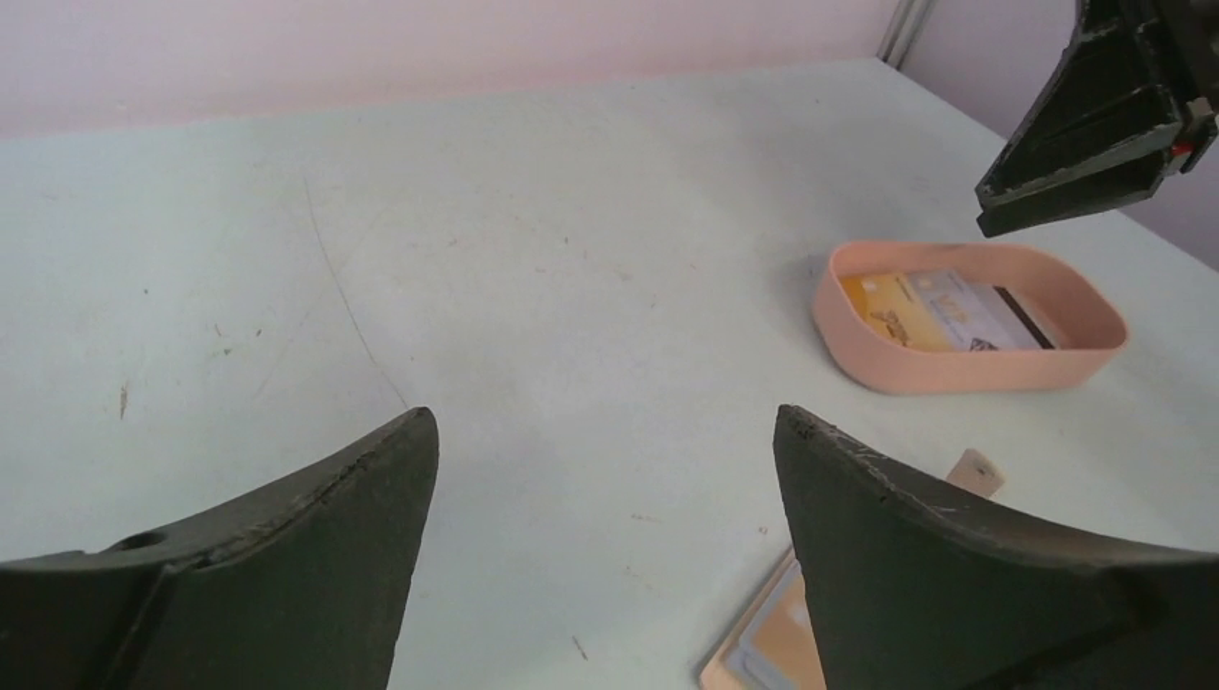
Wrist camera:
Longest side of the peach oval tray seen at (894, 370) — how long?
19.6 centimetres
